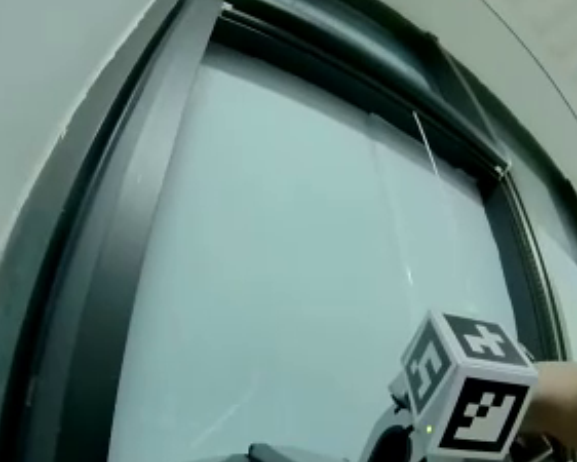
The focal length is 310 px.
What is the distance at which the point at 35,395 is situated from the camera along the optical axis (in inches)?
5.51

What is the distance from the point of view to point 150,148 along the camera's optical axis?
0.27m

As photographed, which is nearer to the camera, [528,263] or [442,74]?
[528,263]

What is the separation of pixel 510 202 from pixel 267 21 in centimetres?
67.7

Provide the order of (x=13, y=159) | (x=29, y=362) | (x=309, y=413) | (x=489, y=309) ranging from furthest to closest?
(x=489, y=309) > (x=309, y=413) > (x=13, y=159) > (x=29, y=362)

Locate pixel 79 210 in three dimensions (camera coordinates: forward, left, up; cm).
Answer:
(21.7, 16.4, 2.3)

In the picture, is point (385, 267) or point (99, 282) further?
point (385, 267)

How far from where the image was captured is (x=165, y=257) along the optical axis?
30.1cm

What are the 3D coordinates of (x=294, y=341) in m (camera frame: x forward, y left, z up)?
(0.324, -0.009, -0.120)

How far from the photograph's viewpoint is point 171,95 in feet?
1.05

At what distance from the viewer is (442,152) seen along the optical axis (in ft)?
2.49

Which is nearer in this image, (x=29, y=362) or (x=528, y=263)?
(x=29, y=362)

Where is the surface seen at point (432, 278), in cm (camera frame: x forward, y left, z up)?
(51.4, -24.8, -7.3)

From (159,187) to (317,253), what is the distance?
22.3cm

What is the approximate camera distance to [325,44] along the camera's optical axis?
584mm

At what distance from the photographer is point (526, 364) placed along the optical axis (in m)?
0.16

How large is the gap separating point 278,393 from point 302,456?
0.714 ft

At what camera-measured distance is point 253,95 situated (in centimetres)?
52.3

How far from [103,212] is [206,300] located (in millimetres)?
132

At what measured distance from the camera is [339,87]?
2.091 feet

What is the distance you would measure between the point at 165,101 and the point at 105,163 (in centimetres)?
10.2

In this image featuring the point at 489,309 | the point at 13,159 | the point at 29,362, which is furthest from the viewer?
the point at 489,309

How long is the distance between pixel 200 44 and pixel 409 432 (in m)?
0.51
